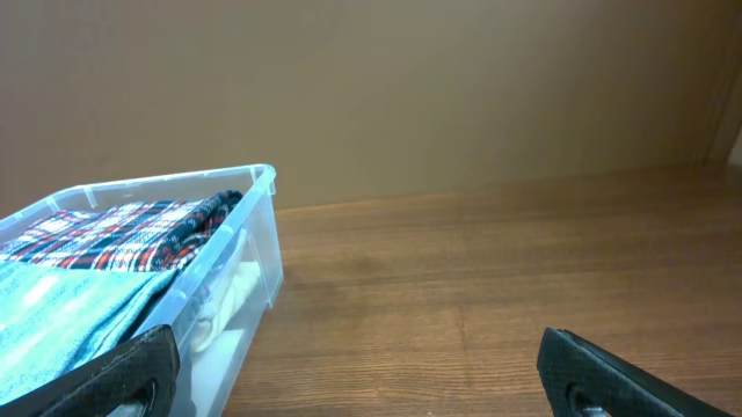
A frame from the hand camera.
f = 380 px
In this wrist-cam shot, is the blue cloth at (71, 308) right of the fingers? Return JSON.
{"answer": false}

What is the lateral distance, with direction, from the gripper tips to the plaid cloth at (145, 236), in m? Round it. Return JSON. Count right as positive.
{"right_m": -0.19}

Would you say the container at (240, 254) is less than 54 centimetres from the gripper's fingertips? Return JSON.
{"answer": true}

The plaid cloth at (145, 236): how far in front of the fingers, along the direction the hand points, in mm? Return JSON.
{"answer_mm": 206}

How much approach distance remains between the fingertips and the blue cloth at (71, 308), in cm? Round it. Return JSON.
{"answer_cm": 11}

